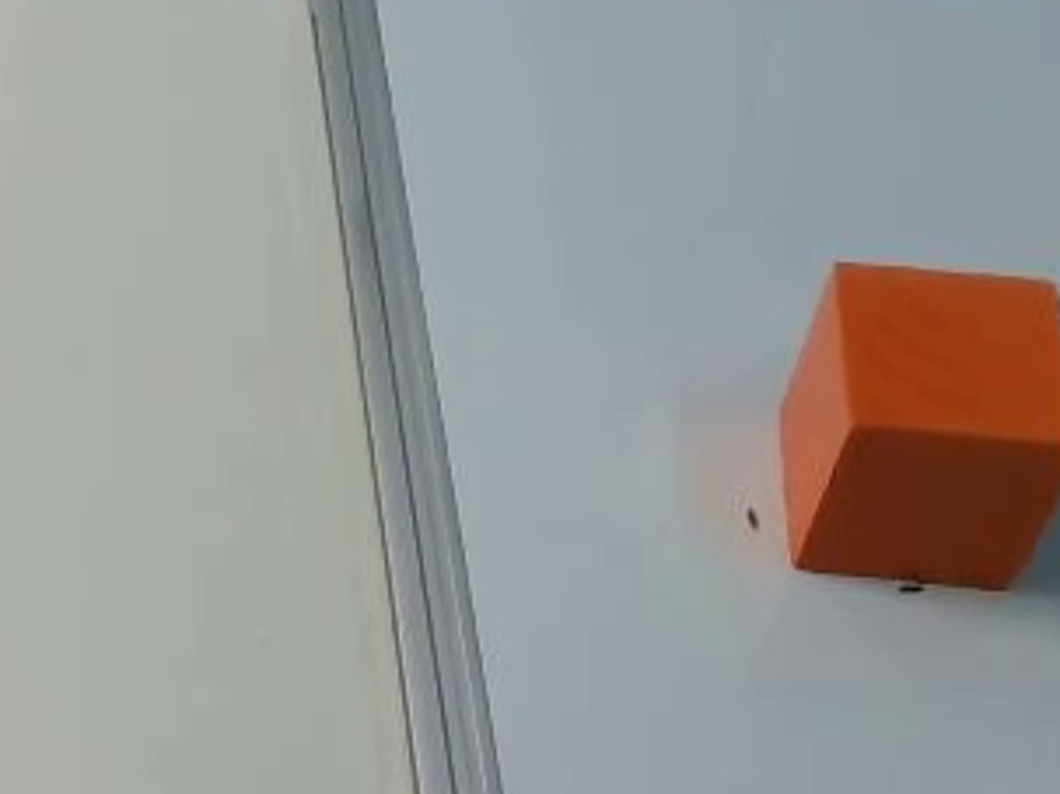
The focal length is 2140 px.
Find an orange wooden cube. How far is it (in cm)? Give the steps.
Pixel: (932, 424)
Edge pixels: (918, 578), (946, 271)
Apparent span = sqrt((946 - 918)^2 + (578 - 271)^2) = 308 px
Physical span ≈ 6.7 cm
Distance = focal length * physical span / apparent span = 2140 * 6.7 / 308 = 46.6 cm
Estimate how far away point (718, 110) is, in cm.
58.7
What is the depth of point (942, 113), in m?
0.592
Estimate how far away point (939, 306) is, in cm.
46.1
